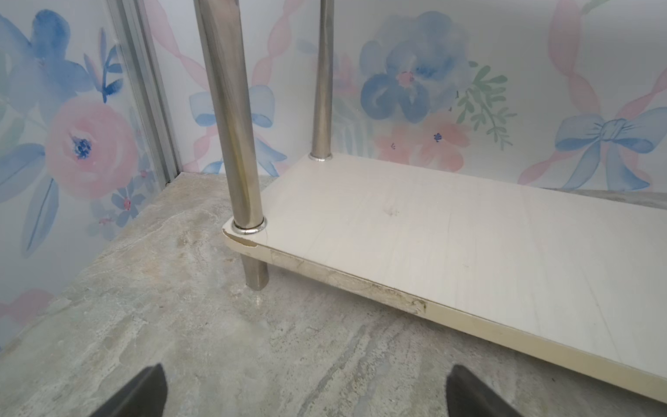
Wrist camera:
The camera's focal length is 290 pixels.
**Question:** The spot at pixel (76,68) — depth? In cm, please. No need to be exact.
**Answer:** Close to 33 cm.

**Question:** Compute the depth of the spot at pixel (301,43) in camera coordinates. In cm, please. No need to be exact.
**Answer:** It's 42 cm away.

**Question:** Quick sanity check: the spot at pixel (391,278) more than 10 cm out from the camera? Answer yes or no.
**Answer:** yes

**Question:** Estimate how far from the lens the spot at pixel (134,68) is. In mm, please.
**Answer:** Somewhere near 411 mm.

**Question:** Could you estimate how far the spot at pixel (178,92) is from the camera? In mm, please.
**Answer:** Roughly 455 mm from the viewpoint.

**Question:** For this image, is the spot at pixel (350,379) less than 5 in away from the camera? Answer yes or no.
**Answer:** no

